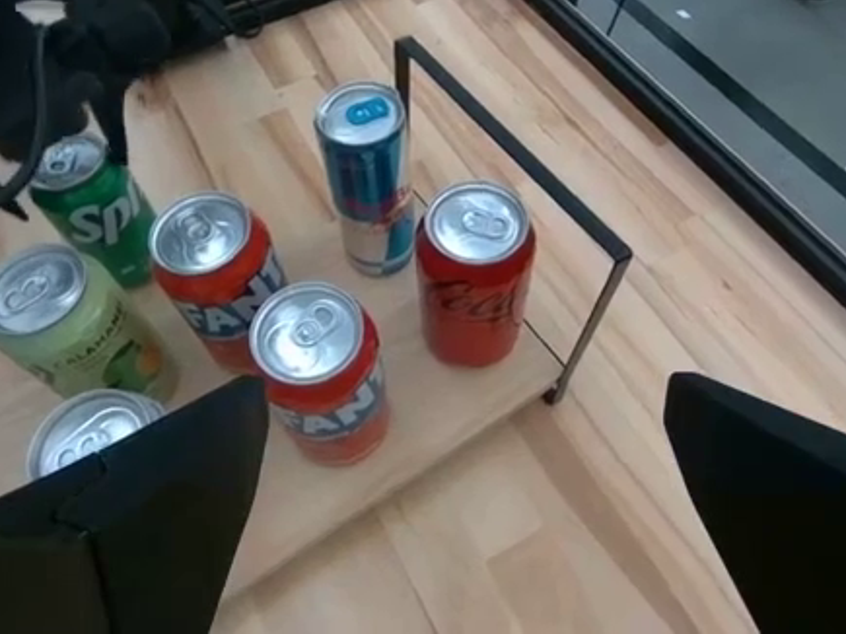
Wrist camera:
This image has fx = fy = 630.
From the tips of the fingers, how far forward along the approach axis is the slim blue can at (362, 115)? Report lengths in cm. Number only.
27.9
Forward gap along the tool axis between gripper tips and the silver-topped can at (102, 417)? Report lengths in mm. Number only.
150
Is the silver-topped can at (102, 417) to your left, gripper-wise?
Yes
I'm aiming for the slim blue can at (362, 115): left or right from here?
left
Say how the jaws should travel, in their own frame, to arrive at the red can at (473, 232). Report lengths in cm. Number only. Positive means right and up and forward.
(1.9, -3.4, 22.3)
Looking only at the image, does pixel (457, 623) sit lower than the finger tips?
Yes
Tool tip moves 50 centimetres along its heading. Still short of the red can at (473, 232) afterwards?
No
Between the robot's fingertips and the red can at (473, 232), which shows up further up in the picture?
The red can at (473, 232)
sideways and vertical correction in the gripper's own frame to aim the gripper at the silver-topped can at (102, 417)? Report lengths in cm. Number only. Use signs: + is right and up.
(-15.4, -10.0)
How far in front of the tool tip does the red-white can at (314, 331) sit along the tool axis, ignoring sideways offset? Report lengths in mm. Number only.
180
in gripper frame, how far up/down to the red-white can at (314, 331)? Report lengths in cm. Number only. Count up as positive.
-7.1
